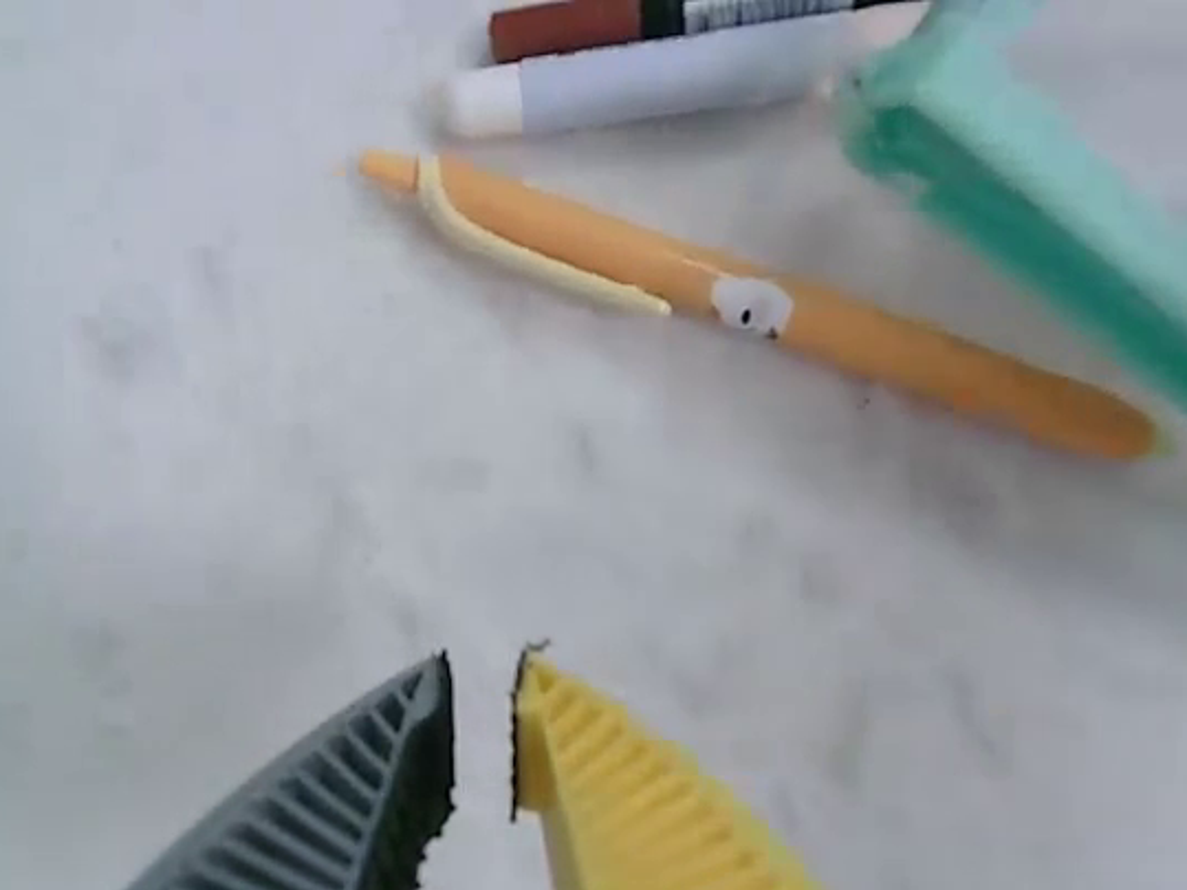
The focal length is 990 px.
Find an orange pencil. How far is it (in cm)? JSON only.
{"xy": [597, 254], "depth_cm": 18.4}
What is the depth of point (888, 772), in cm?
18.3
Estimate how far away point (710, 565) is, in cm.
18.6
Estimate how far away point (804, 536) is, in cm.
18.5
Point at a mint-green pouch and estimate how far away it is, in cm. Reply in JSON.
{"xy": [1053, 131], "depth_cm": 13.6}
